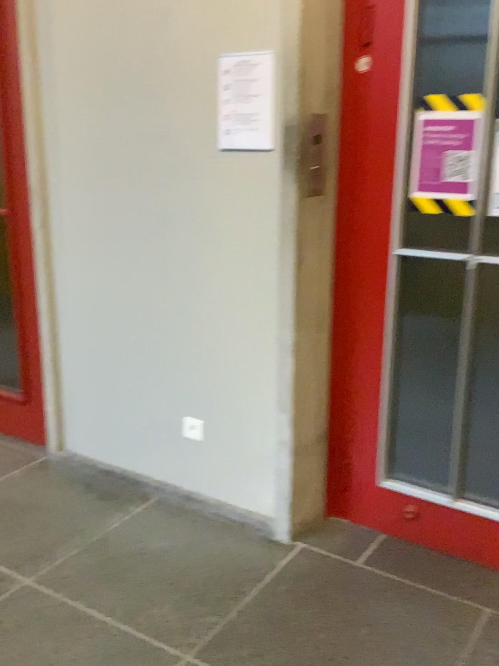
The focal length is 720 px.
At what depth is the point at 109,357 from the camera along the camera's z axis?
300 cm

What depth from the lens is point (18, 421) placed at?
3.51 meters

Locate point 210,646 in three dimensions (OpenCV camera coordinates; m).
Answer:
(-0.11, 0.92, 2.11)

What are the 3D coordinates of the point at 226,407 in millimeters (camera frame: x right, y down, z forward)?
(-85, 284, 2719)

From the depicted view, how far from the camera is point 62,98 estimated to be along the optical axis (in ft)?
9.29

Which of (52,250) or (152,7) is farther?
(52,250)

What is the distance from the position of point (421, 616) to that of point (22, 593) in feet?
4.20

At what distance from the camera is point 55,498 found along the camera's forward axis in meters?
2.95

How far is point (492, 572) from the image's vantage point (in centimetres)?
247

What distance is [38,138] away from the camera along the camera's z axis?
2.97m

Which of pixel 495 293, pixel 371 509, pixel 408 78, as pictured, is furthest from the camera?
pixel 495 293

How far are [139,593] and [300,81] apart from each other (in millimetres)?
1728

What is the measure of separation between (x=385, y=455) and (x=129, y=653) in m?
1.15

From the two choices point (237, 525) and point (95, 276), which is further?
point (95, 276)

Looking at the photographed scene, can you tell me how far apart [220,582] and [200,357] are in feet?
2.67

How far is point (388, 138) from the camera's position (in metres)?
2.37

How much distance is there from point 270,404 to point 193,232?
2.25 feet

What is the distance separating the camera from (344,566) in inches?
98.4

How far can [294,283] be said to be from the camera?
246cm

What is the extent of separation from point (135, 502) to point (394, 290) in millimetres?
1349

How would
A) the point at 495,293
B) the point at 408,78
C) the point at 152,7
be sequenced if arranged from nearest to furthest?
the point at 408,78
the point at 152,7
the point at 495,293

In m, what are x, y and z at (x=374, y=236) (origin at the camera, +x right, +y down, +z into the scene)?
(0.43, -0.33, 2.47)

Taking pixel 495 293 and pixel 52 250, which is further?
pixel 495 293
